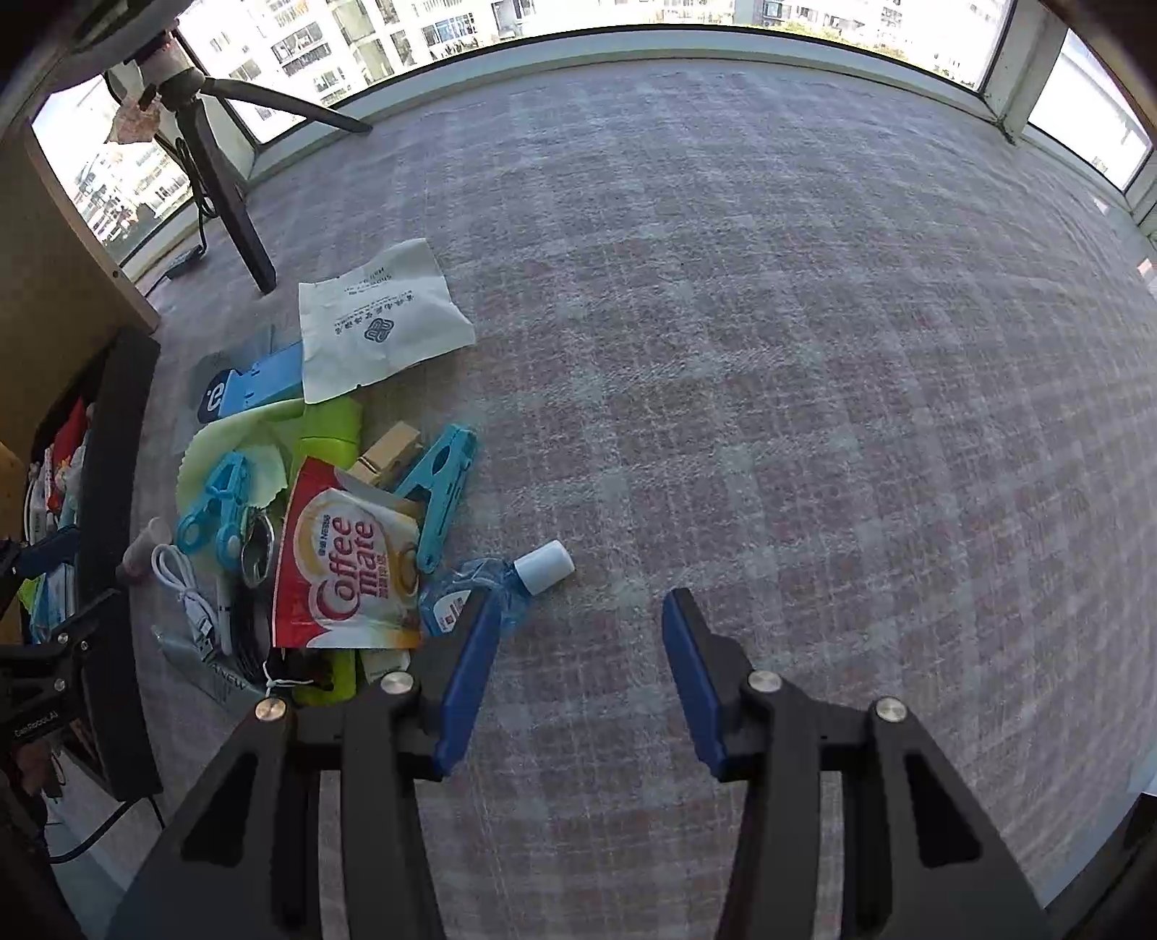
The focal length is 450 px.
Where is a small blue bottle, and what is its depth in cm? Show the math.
Location: (528, 575)
Endpoints: (489, 557), (508, 635)
Span in the image = √((508 - 489)² + (635 - 557)²) = 80 px
Physical span ≈ 2.8 cm
Depth = focal length × physical span / span in the image = 450 × 2.8 / 80 = 15.8 cm
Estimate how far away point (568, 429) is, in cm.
16.8
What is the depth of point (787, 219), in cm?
18.5
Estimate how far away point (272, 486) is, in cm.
15.2
